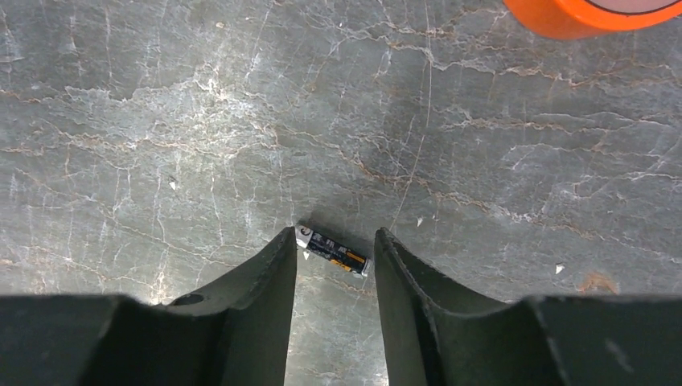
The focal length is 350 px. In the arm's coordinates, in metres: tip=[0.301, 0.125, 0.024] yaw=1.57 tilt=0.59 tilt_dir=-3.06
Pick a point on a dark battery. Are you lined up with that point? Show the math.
Dark battery: pixel (314, 241)
Spot straight below the gripper: (337, 219)
Offset right in the picture ≈ -0.011 m
Offset up in the picture ≈ -0.009 m
Picture right, in the arm's axes = (cos(yaw), sin(yaw)) = (cos(1.57), sin(1.57)) = (0.001, 1.000)
Picture up, in the arm's axes = (-sin(yaw), cos(yaw)) = (-1.000, 0.001)
Move = offset right × picture right + offset up × picture up = -0.011 × (0.001, 1.000) + (-0.009) × (-1.000, 0.001) = (0.009, -0.011) m
Target = tip + move = (0.301, 0.125) + (0.009, -0.011) = (0.310, 0.114) m
Length of the move = √(0.009² + (-0.011)²) = 0.014 m
Lined up (within 0.02 m)? 0.014 < 0.02, so yes
